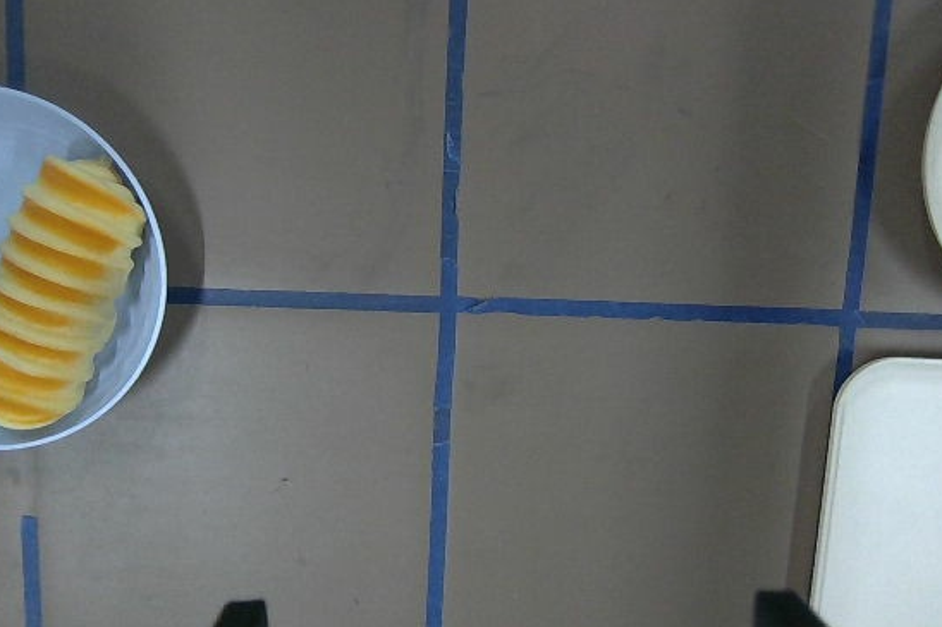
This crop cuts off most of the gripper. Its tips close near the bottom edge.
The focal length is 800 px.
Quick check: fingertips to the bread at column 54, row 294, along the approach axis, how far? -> About 266 millimeters, forward only.
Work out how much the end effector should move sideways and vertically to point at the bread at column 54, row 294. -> Slide 219 millimeters left and 45 millimeters up.
